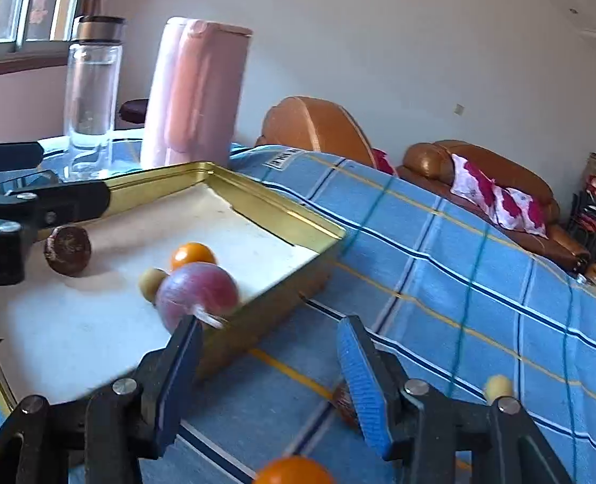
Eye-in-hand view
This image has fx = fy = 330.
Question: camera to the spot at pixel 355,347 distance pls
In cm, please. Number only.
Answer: 10.0

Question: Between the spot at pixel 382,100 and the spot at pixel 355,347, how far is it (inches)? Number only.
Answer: 105.1

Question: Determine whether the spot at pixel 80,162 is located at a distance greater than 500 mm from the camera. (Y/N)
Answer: N

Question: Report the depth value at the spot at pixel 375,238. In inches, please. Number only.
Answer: 15.4

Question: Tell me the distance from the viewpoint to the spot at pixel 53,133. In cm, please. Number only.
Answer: 139.9

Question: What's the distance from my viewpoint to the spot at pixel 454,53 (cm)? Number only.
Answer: 222.9

